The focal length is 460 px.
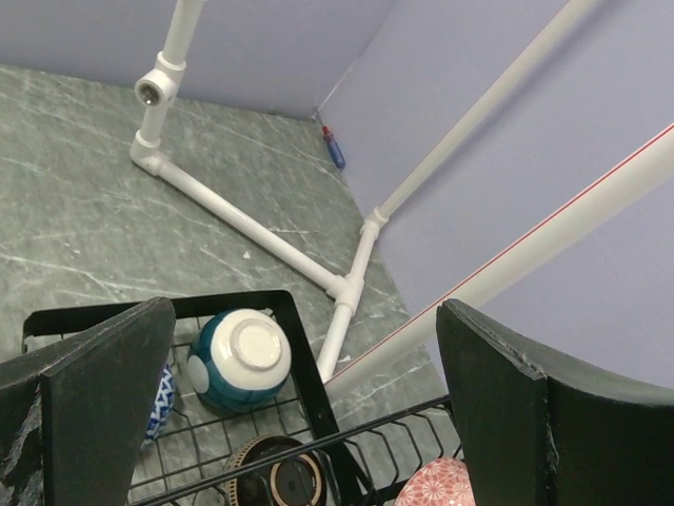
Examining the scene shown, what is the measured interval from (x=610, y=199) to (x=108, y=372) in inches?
11.77

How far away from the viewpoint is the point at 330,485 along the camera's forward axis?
50.0cm

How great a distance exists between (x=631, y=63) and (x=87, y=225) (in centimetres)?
68.4

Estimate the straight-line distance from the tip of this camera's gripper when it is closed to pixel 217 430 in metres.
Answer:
0.405

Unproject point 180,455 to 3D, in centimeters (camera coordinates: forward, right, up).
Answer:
(46.3, -16.1, -20.8)

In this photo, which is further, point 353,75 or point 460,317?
point 353,75

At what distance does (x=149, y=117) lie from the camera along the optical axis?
575 mm

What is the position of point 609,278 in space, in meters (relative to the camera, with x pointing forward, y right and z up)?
(0.571, 0.334, -0.032)

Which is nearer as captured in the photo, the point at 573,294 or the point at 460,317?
the point at 460,317

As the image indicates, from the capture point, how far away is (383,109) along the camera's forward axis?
0.840 m

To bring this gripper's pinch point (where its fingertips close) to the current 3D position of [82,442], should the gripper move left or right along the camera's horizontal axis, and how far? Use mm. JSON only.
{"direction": "left", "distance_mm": 42}

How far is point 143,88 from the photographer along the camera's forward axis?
52.6 cm

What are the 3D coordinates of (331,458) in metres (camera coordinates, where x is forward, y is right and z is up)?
(0.498, -0.007, -0.223)

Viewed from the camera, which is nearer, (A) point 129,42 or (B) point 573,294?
(B) point 573,294

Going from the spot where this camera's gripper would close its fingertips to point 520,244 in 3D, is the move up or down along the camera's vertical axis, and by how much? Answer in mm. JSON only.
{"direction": "up", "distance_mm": 24}

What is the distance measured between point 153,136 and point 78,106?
0.145 m

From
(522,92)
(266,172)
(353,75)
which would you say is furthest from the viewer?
(353,75)

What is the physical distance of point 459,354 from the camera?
126 mm

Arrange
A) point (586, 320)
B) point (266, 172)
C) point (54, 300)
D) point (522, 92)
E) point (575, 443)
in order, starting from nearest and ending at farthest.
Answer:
1. point (575, 443)
2. point (54, 300)
3. point (586, 320)
4. point (522, 92)
5. point (266, 172)

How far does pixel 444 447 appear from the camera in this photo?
0.663 meters

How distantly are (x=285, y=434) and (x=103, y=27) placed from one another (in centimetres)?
61.5

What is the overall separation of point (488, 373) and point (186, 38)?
0.527 metres

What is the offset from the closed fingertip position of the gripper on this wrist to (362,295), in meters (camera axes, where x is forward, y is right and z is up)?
(0.600, 0.052, -0.051)

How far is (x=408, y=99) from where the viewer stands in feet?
2.614

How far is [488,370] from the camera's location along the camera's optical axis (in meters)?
0.104

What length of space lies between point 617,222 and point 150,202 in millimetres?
602

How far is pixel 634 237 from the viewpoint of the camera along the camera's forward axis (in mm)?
550
